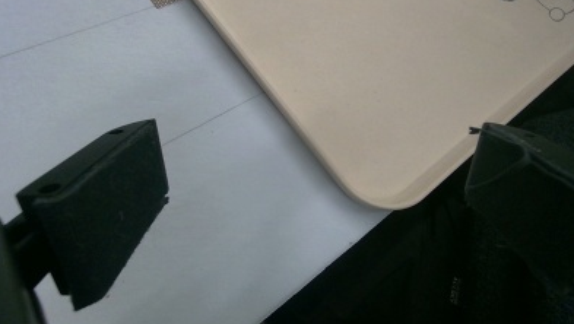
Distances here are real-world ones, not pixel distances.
Going straight from the point at (454, 282) to the point at (47, 32) covers 32.5 cm.
The point at (200, 99) appears at a camera distance of 19.3 cm.
From the lens, the point at (454, 282) is about 24.1 cm away.
The distance between the camera and the point at (5, 51) comes out to 18.1 cm.
